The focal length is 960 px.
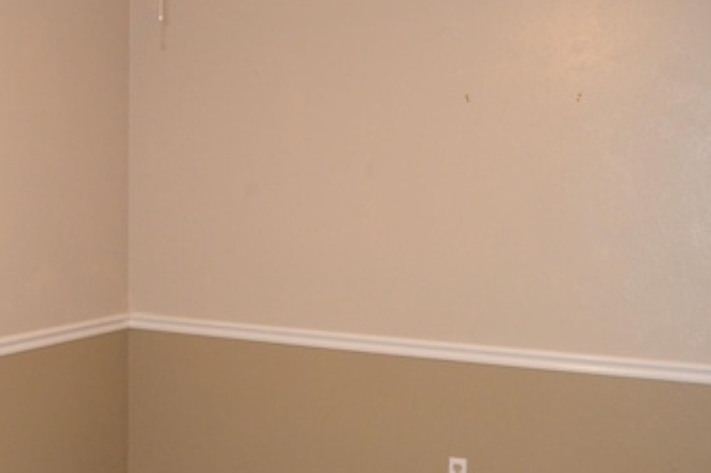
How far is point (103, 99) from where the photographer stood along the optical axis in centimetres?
382

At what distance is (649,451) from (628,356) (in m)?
0.32

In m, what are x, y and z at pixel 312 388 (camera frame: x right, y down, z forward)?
(-0.17, 0.59, 3.74)

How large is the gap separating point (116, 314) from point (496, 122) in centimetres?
172

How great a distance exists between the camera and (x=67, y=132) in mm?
3631

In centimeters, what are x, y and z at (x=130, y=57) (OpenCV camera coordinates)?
(-93, -74, 396)

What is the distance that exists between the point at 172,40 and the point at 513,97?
1.40 m

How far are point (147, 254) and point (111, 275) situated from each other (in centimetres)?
17

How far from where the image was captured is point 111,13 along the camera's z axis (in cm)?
386

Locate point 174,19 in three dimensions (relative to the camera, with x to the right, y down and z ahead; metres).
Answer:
(-0.74, -0.88, 3.89)

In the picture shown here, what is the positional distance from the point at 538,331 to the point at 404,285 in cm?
51

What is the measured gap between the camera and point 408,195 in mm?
3558

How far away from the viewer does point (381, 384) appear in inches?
143

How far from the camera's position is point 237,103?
379 centimetres

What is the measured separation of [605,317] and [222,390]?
151 centimetres

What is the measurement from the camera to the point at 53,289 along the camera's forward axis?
3579 mm

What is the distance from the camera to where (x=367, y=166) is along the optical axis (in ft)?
11.9

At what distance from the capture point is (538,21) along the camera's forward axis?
3377 millimetres
